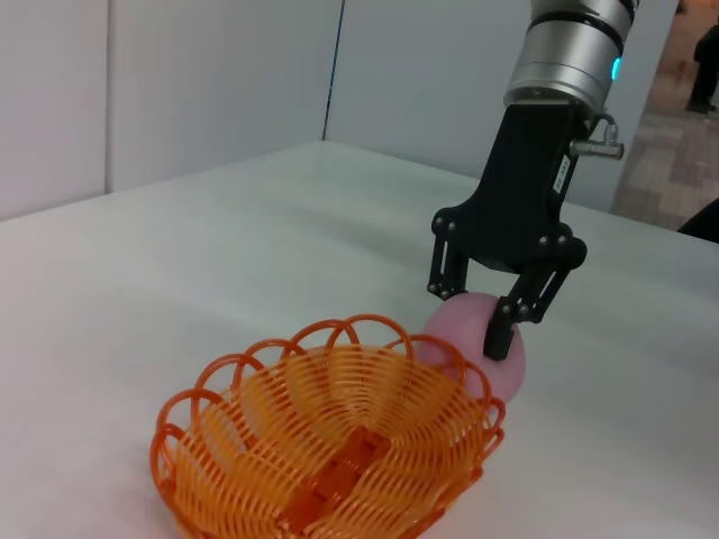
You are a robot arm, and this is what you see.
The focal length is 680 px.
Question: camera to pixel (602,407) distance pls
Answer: 407 mm

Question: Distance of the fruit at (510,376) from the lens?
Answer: 343 mm

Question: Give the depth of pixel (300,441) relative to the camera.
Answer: 312 mm

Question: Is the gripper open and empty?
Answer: No, the gripper is holding a pink object.

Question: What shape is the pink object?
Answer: Round, like a ball.

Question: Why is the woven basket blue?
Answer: It's orange, not blue.

